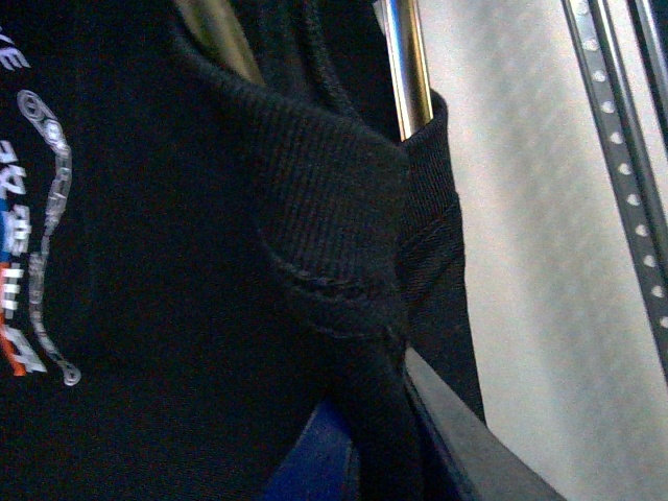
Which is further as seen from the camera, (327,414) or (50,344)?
(50,344)

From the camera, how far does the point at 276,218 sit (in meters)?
0.064

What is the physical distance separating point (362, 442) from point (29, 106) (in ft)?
0.813

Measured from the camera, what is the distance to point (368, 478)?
7.3 centimetres

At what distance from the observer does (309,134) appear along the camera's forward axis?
2.48 inches

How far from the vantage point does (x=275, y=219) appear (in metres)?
0.064

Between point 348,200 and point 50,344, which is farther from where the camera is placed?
point 50,344

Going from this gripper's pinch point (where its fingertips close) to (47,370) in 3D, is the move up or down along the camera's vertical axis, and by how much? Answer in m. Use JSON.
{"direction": "down", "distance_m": 0.043}

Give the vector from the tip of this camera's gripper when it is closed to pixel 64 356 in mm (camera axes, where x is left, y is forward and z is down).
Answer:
(162, 134, 35)

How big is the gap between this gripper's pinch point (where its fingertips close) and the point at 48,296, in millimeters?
222

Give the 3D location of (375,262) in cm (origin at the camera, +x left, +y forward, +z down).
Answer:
(-0.7, 6.8, 0.1)

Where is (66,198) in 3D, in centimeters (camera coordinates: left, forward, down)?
(15.1, 23.2, -3.2)

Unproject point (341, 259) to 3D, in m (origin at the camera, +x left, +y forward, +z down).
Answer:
(-0.001, 0.065, 0.001)

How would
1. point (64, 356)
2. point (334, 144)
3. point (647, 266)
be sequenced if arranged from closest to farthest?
point (334, 144), point (64, 356), point (647, 266)

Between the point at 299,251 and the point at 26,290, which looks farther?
the point at 26,290

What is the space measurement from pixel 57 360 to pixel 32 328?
0.94 inches

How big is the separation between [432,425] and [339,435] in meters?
0.016

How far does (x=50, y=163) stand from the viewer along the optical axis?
228 mm

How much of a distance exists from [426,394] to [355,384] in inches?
0.55

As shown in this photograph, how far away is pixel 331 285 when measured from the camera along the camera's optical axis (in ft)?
0.209

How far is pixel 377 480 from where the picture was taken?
0.237 feet

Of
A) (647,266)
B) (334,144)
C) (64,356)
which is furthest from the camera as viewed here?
(647,266)

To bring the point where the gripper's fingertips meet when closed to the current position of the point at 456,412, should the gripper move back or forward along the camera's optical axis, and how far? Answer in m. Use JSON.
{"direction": "back", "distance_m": 0.030}

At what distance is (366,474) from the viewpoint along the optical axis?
2.86 inches

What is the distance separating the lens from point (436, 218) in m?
0.109
